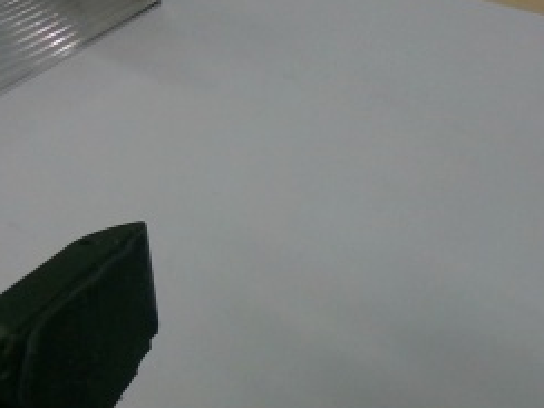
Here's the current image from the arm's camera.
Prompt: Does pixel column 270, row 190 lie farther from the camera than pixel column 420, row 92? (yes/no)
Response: no

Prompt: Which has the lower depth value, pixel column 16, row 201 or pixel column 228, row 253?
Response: pixel column 228, row 253

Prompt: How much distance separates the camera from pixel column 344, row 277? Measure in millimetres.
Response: approx. 194 millimetres

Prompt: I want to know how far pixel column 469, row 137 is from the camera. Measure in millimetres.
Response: approx. 238 millimetres

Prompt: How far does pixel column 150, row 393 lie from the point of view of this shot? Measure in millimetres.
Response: approx. 175 millimetres

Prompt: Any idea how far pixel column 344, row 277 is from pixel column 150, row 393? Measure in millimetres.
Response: approx. 82 millimetres

